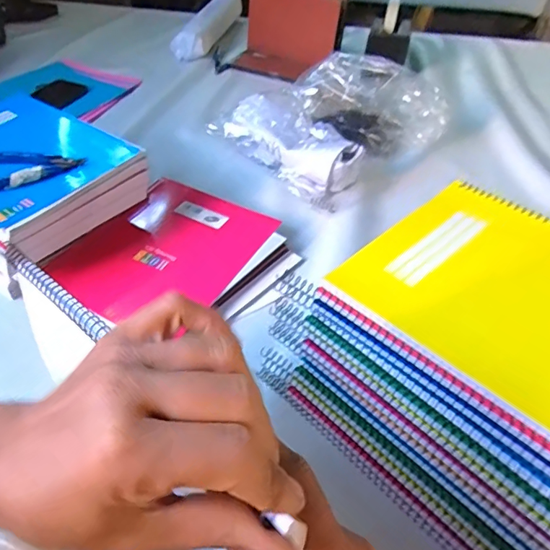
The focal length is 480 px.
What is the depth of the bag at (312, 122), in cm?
74.0
